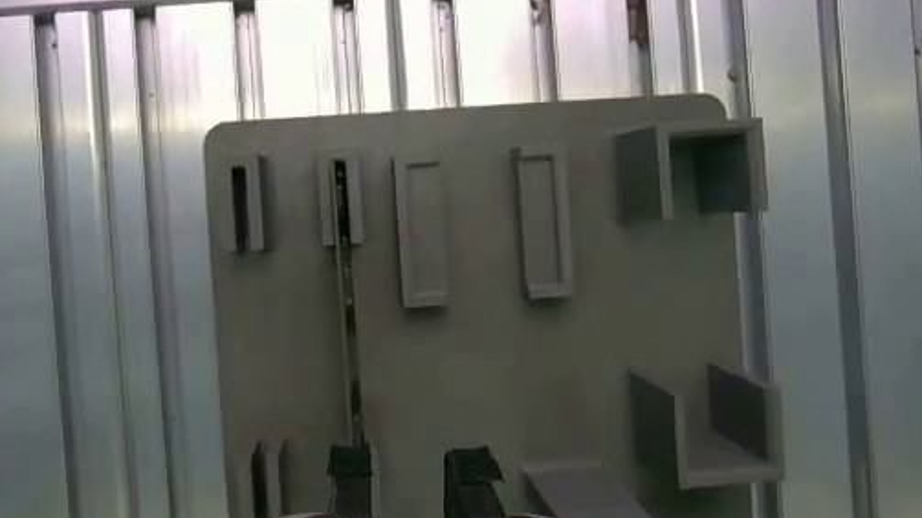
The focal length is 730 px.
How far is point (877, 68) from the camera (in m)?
0.296
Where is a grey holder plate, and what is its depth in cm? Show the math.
Pixel: (510, 290)
Edges: (221, 381), (740, 350)
Size in the image = √((740 - 221)² + (381 - 350)²) = 520 px
Physical size ≈ 20.5 cm
Distance = focal length · physical size / size in the image = 730 · 20.5 / 520 = 28.8 cm
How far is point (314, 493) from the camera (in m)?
0.280
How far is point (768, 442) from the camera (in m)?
0.250
